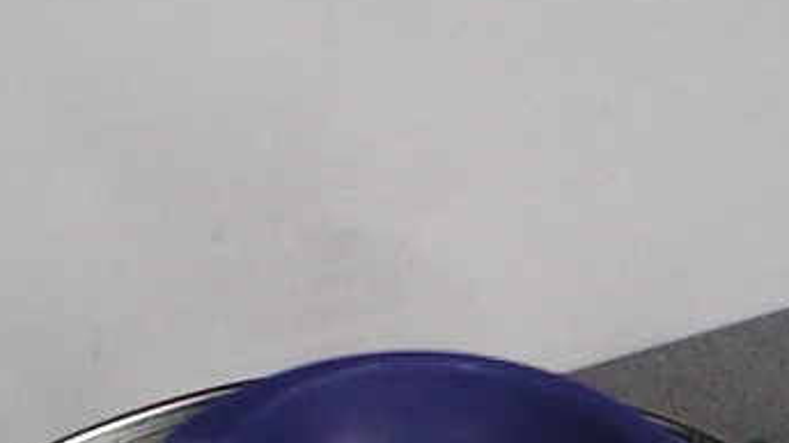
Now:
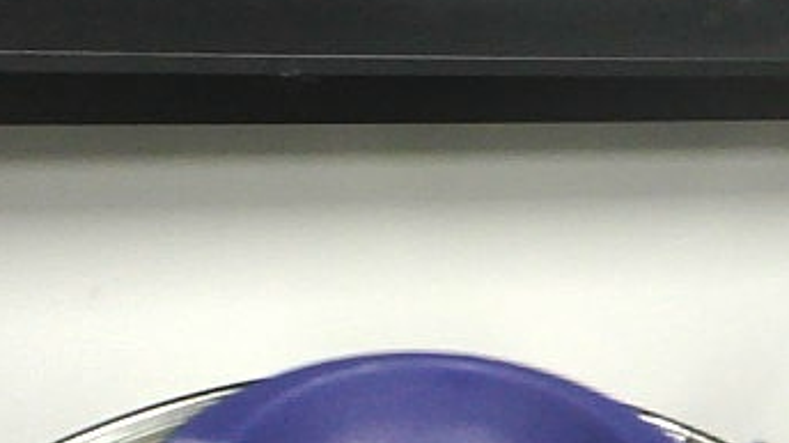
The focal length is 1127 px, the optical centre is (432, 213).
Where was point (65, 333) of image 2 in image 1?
out of view
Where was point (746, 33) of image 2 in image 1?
out of view
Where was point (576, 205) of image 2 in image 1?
out of view
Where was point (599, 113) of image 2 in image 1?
out of view
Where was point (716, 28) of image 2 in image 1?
out of view
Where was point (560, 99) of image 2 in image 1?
out of view
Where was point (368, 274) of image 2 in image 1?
out of view
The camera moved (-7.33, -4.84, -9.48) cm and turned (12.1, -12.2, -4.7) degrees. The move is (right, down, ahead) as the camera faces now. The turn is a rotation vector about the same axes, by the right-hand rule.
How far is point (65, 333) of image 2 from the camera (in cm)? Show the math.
Same point in image 1: out of view, so can't triangulate
Depth: about 41.3 cm
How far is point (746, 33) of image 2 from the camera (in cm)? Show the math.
Same point in image 1: out of view, so can't triangulate
Depth: about 40.7 cm
